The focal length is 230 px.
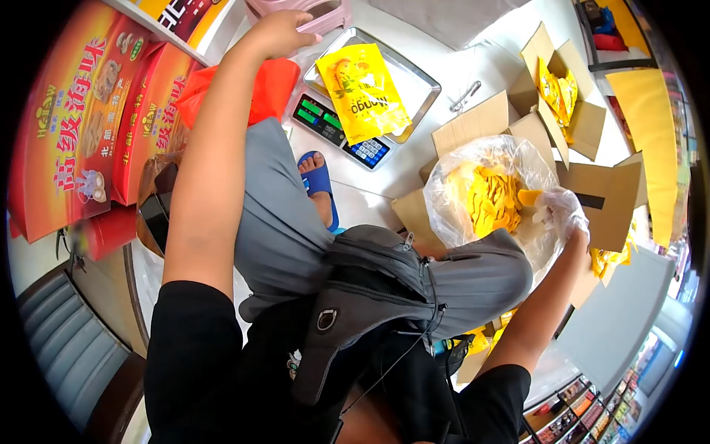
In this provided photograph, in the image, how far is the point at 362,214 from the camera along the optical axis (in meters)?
0.717

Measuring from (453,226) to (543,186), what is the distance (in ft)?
0.986

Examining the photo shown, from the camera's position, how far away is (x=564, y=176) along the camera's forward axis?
0.593 metres

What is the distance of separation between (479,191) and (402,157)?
27.1 centimetres

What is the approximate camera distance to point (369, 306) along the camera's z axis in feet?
0.623

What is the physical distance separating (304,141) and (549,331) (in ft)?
2.442

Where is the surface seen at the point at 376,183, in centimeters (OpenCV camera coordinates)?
(6.0, -11.0, 71.6)

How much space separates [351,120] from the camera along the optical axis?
52.2cm

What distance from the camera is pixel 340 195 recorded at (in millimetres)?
701

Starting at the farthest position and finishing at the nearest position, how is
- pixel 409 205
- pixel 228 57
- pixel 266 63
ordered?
pixel 409 205
pixel 266 63
pixel 228 57

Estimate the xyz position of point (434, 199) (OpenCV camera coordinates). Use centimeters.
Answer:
(20.0, -4.9, 56.6)

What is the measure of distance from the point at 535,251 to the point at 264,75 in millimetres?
884

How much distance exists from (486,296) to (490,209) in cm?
42.1

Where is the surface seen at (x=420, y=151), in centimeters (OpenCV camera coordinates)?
(20.6, -21.7, 70.3)

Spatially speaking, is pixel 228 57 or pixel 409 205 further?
pixel 409 205

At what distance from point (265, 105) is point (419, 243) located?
533 millimetres

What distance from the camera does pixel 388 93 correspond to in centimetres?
51.5

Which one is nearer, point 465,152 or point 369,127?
point 465,152

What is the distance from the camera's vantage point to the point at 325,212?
23.68 inches

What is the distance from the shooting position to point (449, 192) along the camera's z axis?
1.850ft

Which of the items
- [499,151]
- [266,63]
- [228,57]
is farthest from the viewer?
[499,151]

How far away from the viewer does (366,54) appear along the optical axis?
1.585 feet
